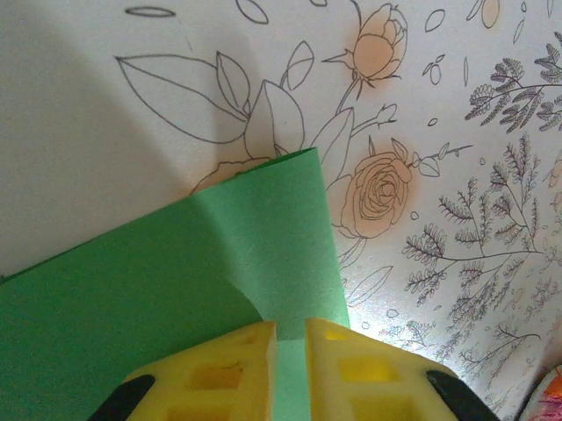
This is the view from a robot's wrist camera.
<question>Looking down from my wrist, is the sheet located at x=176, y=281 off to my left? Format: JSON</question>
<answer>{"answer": true}</answer>
